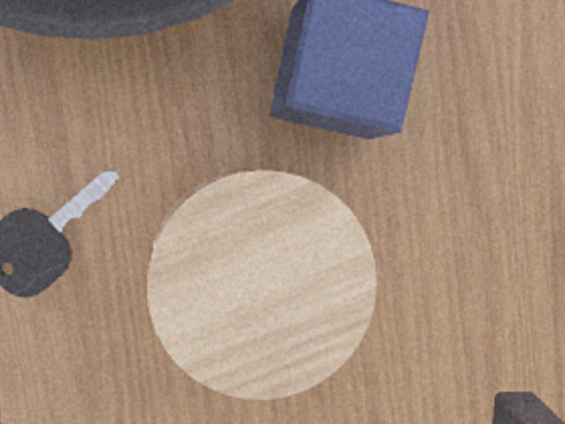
Input: I want to know how far the key seen at <37, 243> is from the camera. Roughly is fine.
Output: 20cm.
Input: What depth does the camera see the cylinder seen at <261, 283> at? Roughly is fine.
Output: 16cm.
Input: Find the distance between the block seen at <348, 61> and point <497, 297>. Roughly is fine.
Output: 10cm.
Input: What distance is there between the cylinder seen at <261, 283> and the key seen at <37, 243>? Roughly is fine.
Output: 8cm.
Input: i need the depth for the block seen at <348, 61>
Roughly is fine.
Output: 18cm.
Input: Estimate the camera's range to point <420, 243>. Roughly is fine.
Output: 22cm.
Input: How far away from the viewer does point <497, 297> sit? Roughly is fine.
Output: 23cm.
Input: Can you estimate how far point <420, 243> is from point <156, 394>? Roughly is fine.
Output: 10cm.
